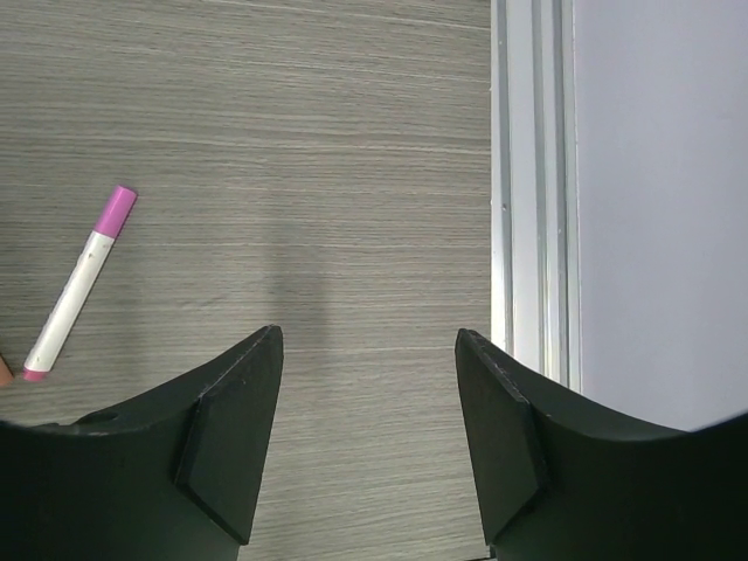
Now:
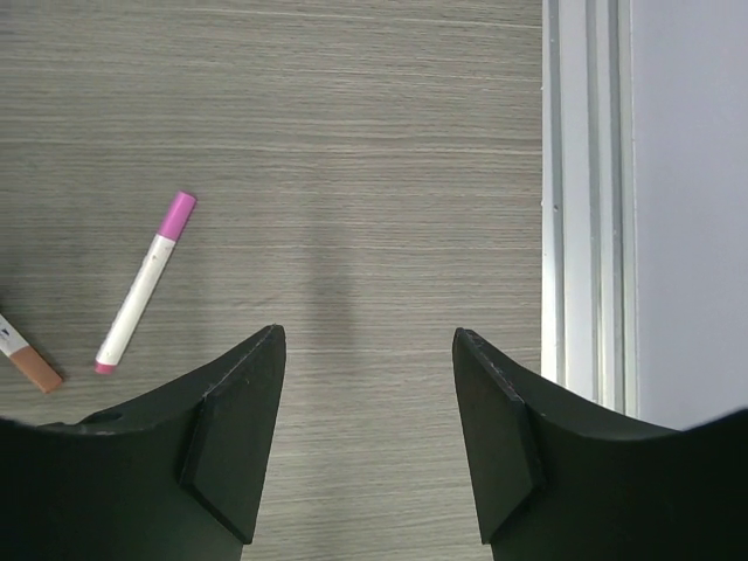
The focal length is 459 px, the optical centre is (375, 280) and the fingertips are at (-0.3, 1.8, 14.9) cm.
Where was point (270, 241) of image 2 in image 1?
[217, 238]
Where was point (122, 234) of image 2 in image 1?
[54, 231]
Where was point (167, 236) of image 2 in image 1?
[105, 233]
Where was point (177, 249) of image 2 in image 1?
[115, 247]
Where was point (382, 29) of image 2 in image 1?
[333, 24]
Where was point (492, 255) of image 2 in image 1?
[443, 253]
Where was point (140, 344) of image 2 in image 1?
[76, 348]
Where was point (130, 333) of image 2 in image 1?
[64, 337]
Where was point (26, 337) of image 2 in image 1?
out of view
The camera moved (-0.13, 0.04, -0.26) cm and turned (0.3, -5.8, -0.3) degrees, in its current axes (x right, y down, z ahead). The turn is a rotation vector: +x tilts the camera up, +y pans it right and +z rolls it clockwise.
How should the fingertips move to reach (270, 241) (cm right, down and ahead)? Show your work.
Same point in image 1: (217, 238)
Lens distortion: small
With the camera's turn undone = (217, 238) rotated by (-0.3, 5.8, 0.3) degrees = (268, 241)
Parallax in x = 268 - 270 = -2 px, too small to triangulate
Depth ≈ 30.0 cm
Right of the camera = (x - centre x) · depth / focal length = (270 - 375) · 30.0 / 459 = -6.9 cm
Down from the camera = (y - centre y) · depth / focal length = (241 - 280) · 30.0 / 459 = -2.5 cm
From the fingertips = (right, down, depth) - fingertips = (-6.9, -2.5, 30.0) - (-0.3, 1.8, 14.9) = (-6.6, -4.3, 15.1) cm
Between the fingers? no
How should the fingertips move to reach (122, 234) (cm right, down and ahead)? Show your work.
Same point in image 1: (54, 231)
Lens distortion: small
With the camera's turn undone = (54, 231) rotated by (-0.3, 5.8, 0.3) degrees = (119, 235)
Parallax in x = 119 - 122 = -3 px, too small to triangulate
Depth ≈ 29.0 cm
Right of the camera = (x - centre x) · depth / focal length = (122 - 375) · 29.0 / 459 = -16.0 cm
Down from the camera = (y - centre y) · depth / focal length = (234 - 280) · 29.0 / 459 = -2.9 cm
From the fingertips = (right, down, depth) - fingertips = (-16.0, -2.9, 29.0) - (-0.3, 1.8, 14.9) = (-15.7, -4.7, 14.1) cm
Between the fingers? no
